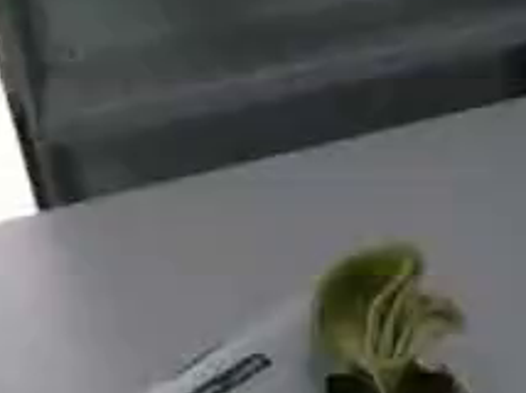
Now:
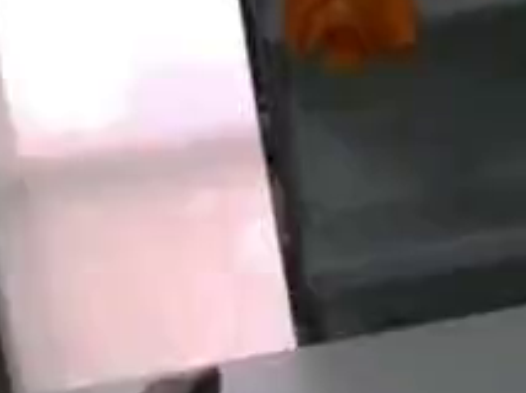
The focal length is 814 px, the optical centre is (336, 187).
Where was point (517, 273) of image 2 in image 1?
[276, 113]
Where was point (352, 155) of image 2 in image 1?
out of view
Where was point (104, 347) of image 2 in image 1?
out of view
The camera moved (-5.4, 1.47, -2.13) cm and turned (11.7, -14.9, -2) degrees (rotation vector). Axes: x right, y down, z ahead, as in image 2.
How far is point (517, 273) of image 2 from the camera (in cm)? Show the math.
In image 1: (276, 113)
Lens distortion: small
With the camera's turn undone = (276, 113) rotated by (-11.7, 14.9, 2) degrees = (490, 283)
Shift in x = 490 - 517 = -27 px
Pixels from centre = 490 - 336 = 154 px
Depth = (focal length * move right - pixels from centre * move ahead) / shift = (814 * (-5.4) - 154 * (-2.13)) / (-27) = (-4395.6 - (-328.02)) / (-27) = -4067.58 / (-27) = 150.7 cm
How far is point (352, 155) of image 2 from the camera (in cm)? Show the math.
In image 1: out of view, so can't triangulate
Estimated depth ~ 150.9 cm
